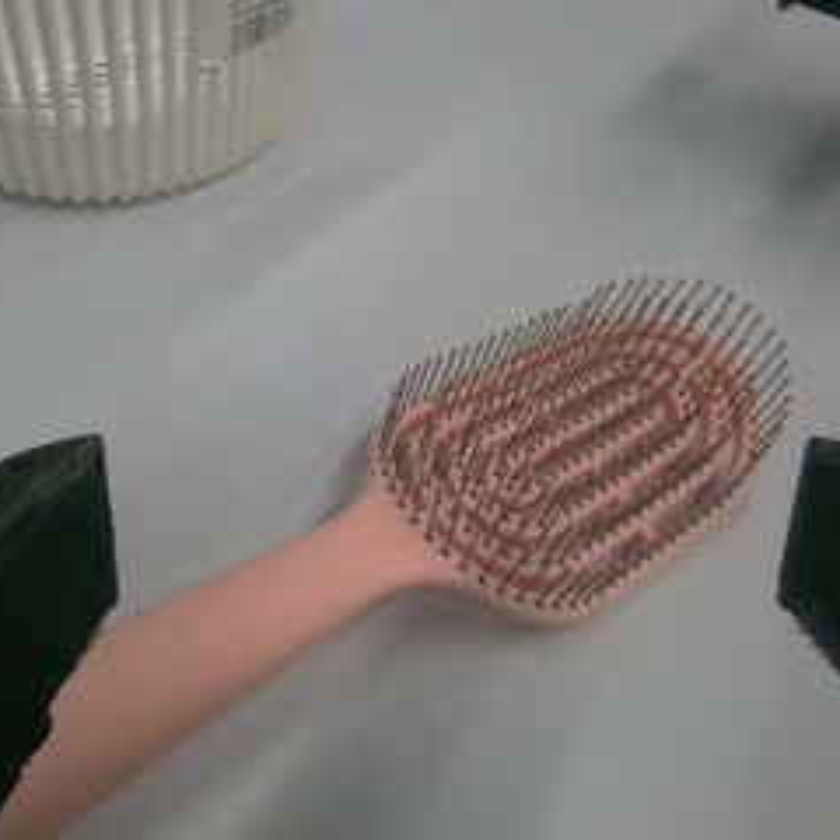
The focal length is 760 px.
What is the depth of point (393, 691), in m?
0.17
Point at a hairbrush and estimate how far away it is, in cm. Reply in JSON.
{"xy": [575, 435], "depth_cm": 20.5}
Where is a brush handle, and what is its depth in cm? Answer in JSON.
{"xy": [176, 656], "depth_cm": 14.3}
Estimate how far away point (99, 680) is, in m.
0.14
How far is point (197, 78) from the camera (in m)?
0.23
